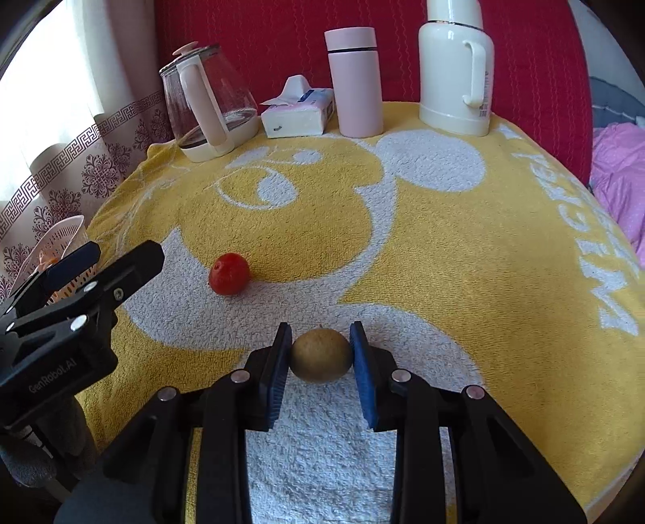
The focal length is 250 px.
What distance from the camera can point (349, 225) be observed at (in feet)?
0.631

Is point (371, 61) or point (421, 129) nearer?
point (371, 61)

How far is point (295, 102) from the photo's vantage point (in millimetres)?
313

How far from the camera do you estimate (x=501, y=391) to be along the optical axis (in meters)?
0.095

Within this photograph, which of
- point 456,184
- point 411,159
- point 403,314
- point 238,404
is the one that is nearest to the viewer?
point 238,404

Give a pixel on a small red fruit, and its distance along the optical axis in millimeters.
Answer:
(229, 273), 153 millimeters

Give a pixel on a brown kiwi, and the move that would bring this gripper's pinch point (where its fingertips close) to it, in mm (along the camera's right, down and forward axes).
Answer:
[321,357], offset (-1, 3, -28)

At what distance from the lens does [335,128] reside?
337 mm

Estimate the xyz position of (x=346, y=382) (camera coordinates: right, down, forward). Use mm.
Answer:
(13, 61, 119)

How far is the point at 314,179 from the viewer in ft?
0.782

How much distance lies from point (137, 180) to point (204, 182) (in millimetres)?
207

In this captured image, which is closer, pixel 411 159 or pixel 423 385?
pixel 423 385

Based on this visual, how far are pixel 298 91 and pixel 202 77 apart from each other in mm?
174

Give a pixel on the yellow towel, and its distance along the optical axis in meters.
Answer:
(403, 250), 0.169 meters

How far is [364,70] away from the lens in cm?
23.2

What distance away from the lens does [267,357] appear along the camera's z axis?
9.1cm

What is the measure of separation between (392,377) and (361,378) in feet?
0.044

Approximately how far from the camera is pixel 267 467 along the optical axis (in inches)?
3.58

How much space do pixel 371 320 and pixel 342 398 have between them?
4.9cm

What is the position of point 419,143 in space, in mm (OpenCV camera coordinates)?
(123, -152, 266)
